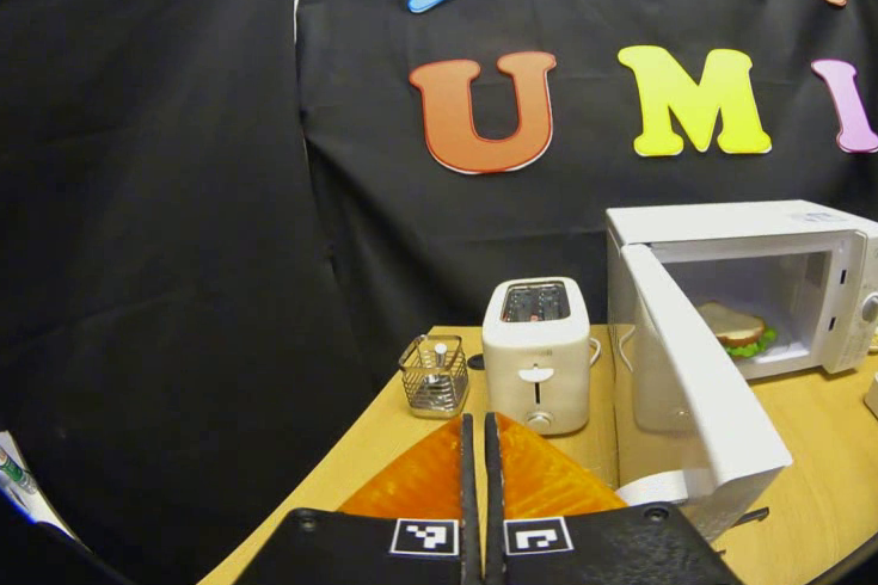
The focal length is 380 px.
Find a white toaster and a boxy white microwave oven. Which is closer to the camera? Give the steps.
White toaster: at (536, 331), depth: about 38.2 cm
Boxy white microwave oven: at (691, 444), depth: about 11.1 cm
Compare the depths: 11.1 < 38.2
Closer: boxy white microwave oven
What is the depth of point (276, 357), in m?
0.667
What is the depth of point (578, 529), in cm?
6.1
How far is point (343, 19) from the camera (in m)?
0.694
